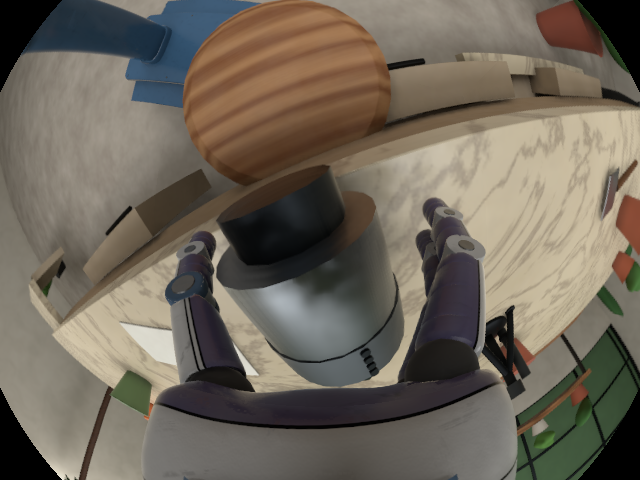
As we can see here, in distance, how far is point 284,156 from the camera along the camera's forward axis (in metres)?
0.350

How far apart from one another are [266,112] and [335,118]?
0.387 feet

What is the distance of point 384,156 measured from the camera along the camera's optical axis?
15.6 cm

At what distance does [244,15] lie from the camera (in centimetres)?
20.3

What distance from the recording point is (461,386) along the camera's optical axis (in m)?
0.025

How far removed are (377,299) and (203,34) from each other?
0.965m

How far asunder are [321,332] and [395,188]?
0.125m

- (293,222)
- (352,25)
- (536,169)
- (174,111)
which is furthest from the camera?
(174,111)

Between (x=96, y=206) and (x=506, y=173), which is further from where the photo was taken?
(x=96, y=206)

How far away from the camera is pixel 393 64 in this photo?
383 millimetres

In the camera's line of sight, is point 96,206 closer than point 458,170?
No

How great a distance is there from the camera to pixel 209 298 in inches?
3.19

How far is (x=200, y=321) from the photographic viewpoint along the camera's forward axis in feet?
0.197

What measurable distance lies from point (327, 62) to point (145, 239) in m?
0.624

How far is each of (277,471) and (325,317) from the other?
0.073 meters

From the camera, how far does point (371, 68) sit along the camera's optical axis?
270mm

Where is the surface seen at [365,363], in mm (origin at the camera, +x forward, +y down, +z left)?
(106, 71, -26)

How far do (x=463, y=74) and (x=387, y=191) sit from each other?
429 millimetres

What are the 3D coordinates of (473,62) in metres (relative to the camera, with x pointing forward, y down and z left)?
(0.264, -0.397, -0.343)

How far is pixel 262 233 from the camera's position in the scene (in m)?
0.086

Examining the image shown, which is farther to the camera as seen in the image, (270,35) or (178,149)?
(178,149)

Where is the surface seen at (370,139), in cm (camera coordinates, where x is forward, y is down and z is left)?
(30.1, -15.7, -7.9)

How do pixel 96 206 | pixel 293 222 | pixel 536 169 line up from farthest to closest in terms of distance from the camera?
1. pixel 96 206
2. pixel 536 169
3. pixel 293 222
